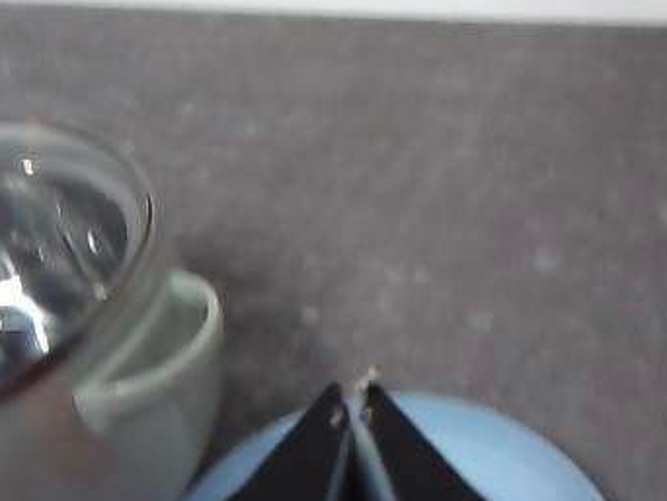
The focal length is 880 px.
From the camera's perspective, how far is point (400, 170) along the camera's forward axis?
2.075ft

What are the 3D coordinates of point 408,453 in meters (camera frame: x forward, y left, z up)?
(0.105, -0.009, -0.024)

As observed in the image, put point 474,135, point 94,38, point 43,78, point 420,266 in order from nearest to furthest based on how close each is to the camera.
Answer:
point 420,266
point 474,135
point 43,78
point 94,38

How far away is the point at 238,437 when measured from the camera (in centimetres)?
45.8

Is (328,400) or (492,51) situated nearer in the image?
(328,400)

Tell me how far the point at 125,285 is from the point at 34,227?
15.2 cm

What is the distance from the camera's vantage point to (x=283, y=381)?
1.591ft

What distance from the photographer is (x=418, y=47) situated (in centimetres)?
78.8

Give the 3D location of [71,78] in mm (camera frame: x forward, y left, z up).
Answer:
(845, 250, 164)

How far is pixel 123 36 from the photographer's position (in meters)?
0.91

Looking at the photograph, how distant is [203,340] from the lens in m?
0.34

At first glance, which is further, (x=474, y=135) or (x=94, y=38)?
(x=94, y=38)

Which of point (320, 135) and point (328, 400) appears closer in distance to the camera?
point (328, 400)

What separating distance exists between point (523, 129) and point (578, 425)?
282 mm

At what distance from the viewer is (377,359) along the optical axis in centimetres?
48.6

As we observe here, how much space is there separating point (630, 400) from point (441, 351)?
102 mm

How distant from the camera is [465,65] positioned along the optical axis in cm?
74.5

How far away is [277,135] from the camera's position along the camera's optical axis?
698 mm

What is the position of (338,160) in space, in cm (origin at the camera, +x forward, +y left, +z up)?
(65.5, -0.4, 6.7)

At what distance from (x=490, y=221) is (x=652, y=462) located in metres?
0.20

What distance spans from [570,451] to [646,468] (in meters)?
0.04

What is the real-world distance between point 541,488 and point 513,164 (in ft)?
0.92

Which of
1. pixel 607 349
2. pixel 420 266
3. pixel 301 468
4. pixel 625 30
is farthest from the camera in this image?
pixel 625 30
